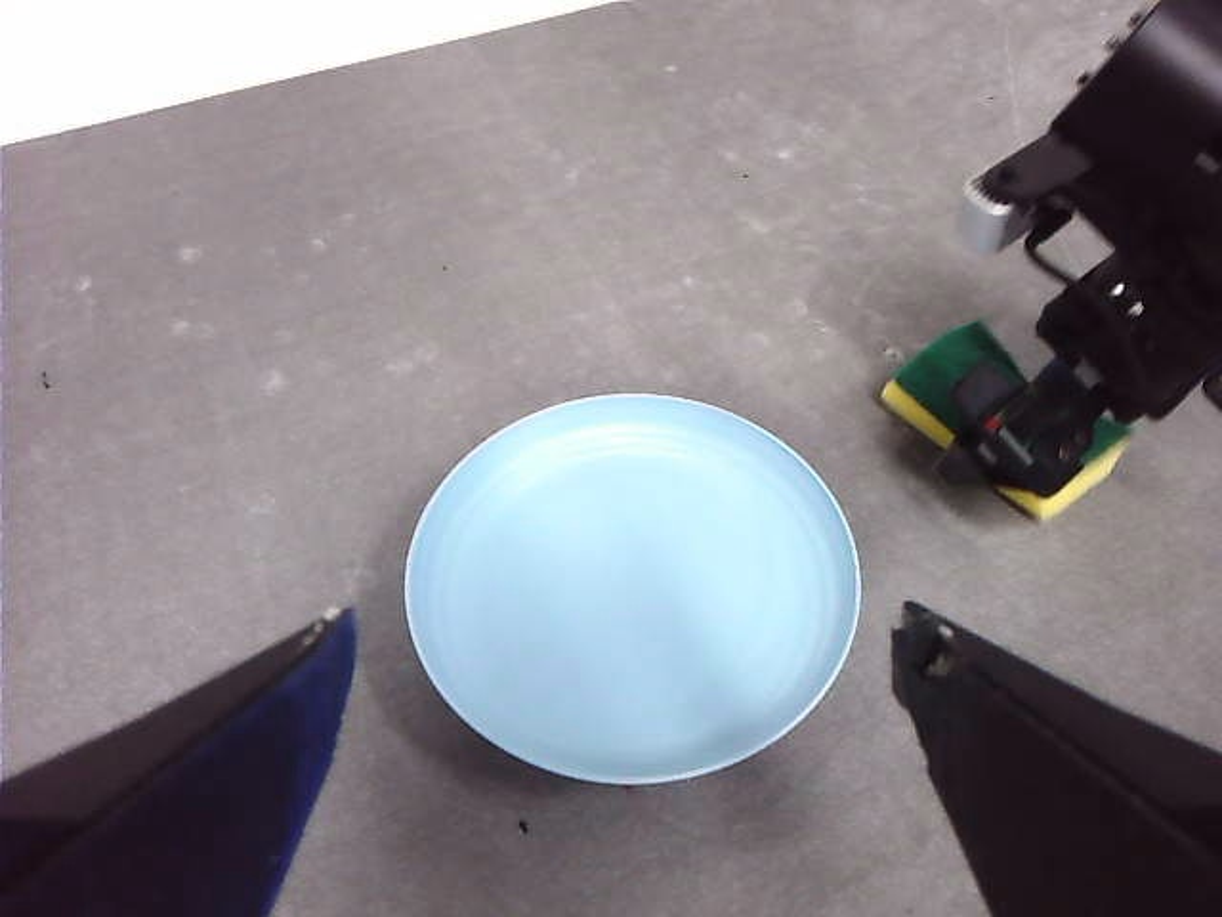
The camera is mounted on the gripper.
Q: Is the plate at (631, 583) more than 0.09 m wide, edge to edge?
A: yes
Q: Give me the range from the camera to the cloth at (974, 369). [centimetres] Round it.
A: Somewhere near 40 cm.
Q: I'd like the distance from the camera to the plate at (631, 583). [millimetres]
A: The plate at (631, 583) sits about 401 mm away.
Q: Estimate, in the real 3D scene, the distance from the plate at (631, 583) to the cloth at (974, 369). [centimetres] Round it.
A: Close to 19 cm.
